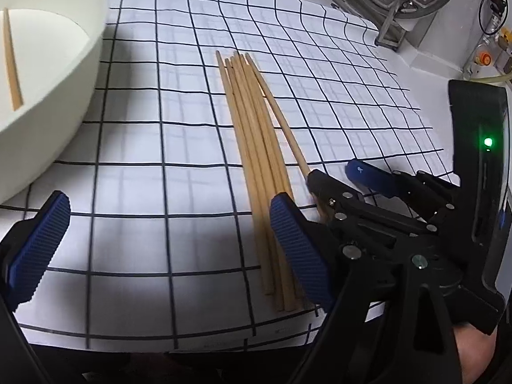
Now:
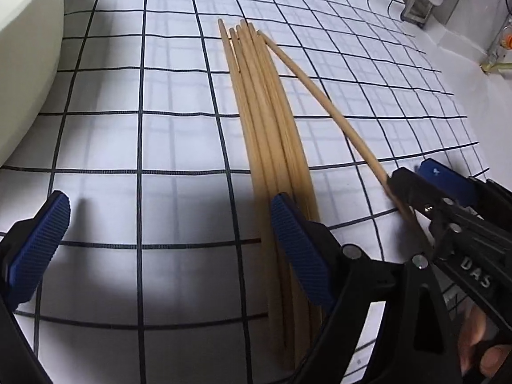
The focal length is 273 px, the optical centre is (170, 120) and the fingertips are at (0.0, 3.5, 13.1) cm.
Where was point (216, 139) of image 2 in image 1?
[217, 142]
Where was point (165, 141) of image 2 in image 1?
[180, 144]
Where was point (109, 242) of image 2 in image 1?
[144, 214]
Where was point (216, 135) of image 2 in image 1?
[217, 140]
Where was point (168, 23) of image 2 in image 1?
[176, 53]
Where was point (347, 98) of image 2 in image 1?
[318, 114]
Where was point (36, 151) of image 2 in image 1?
[82, 148]
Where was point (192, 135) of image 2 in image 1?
[199, 140]
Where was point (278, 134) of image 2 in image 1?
[263, 140]
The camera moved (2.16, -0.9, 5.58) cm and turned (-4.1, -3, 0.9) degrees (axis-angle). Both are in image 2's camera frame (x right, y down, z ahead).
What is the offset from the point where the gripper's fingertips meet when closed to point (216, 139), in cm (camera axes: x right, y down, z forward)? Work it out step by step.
Match in image 1: (217, 142)
Lens distortion: small
Without the rotation = (217, 142) rotated by (4.1, 3, -0.9) degrees = (232, 122)
Disparity in y = 122 - 139 = -17 px
Pixels from centre = 122 - 120 = 2 px
Depth = (focal length * move down - pixels from centre * move ahead) / disparity = (273 * (-0.9) - 2 * 5.58) / (-17) = (-245.7 - 11.16) / (-17) = -256.86 / (-17) = 15.1 cm
Right of the camera = (x - centre x) * depth / focal length = (216 - 170) * 15.1 / 273 = 2.5 cm
Down from the camera = (y - centre y) * depth / focal length = (139 - 120) * 15.1 / 273 = 1.1 cm
From the fingertips = (right, down, depth) - fingertips = (2.5, 1.1, 15.1) - (0.0, 3.5, 13.1) = (2.5, -2.4, 2.0) cm
Between the fingers? no
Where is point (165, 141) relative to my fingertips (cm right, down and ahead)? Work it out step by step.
Match in image 1: (180, 144)
Lens distortion: small
Without the rotation = (180, 144) rotated by (4.1, 3, -0.9) degrees = (195, 124)
Disparity in x = 195 - 165 = 30 px
Pixels from centre = 195 - 170 = 25 px
Depth = (focal length * move right - pixels from centre * move ahead) / disparity = (273 * 2.16 - 25 * 5.58) / 30 = (589.68 - 139.5) / 30 = 450.18 / 30 = 15.0 cm
Right of the camera = (x - centre x) * depth / focal length = (165 - 170) * 15.0 / 273 = -0.3 cm
Down from the camera = (y - centre y) * depth / focal length = (141 - 120) * 15.0 / 273 = 1.2 cm
From the fingertips = (right, down, depth) - fingertips = (-0.3, 1.2, 15.0) - (0.0, 3.5, 13.1) = (-0.3, -2.3, 1.9) cm
Between the fingers? no
